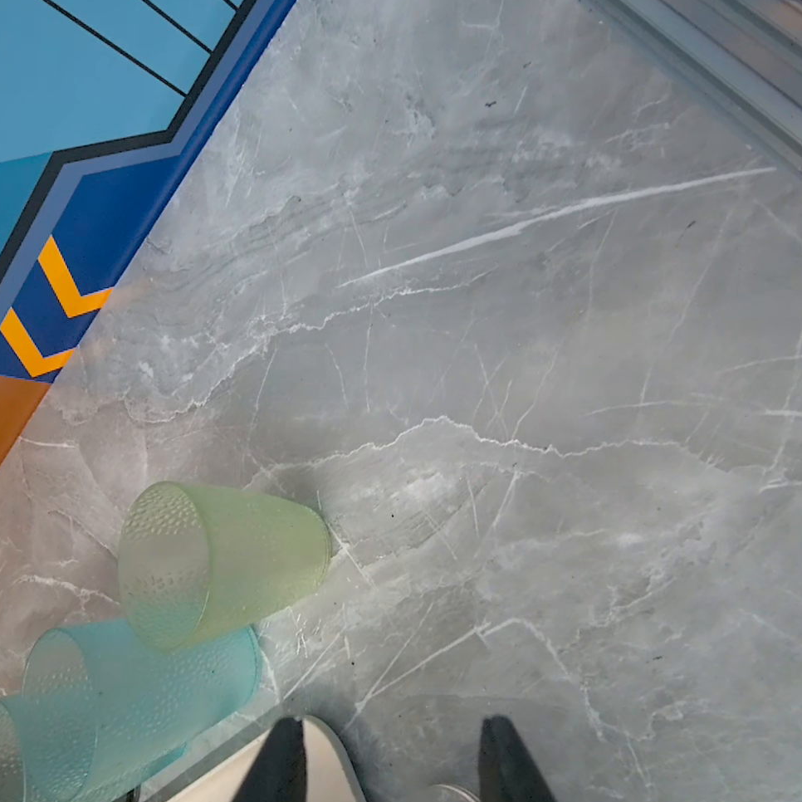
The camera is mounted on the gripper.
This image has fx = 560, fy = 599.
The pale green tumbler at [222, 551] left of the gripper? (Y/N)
Y.
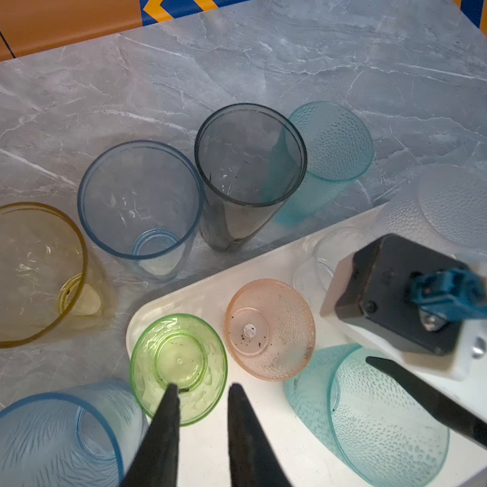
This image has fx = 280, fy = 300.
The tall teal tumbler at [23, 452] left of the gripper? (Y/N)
Y.
